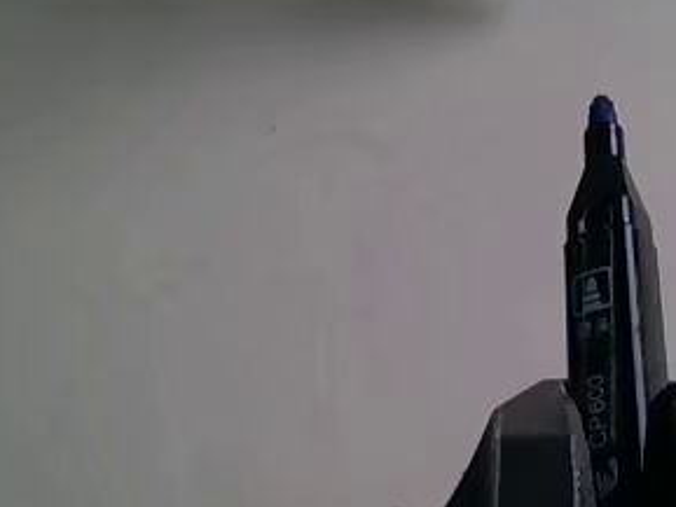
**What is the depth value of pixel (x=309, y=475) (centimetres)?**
18.9

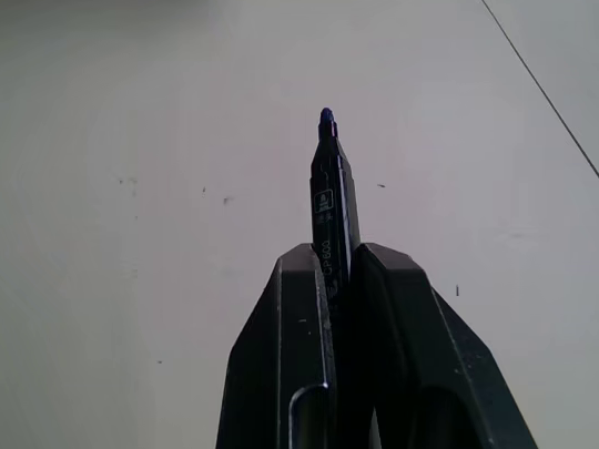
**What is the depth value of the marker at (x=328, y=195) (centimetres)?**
9.9

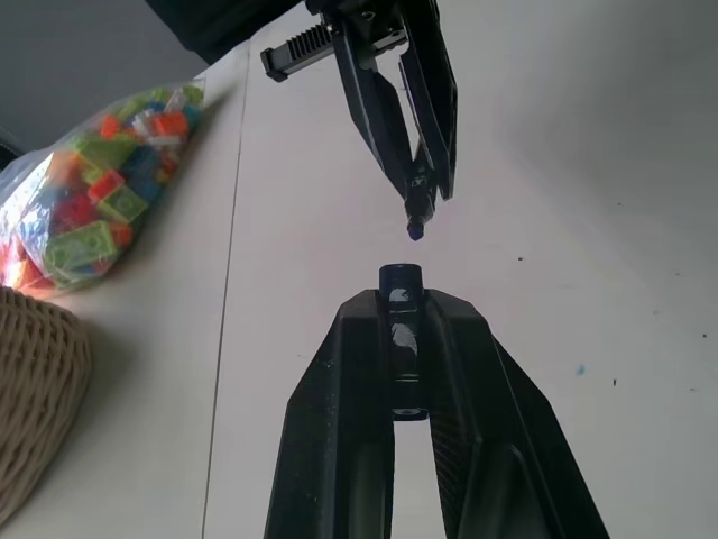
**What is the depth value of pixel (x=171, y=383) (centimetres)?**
28.6

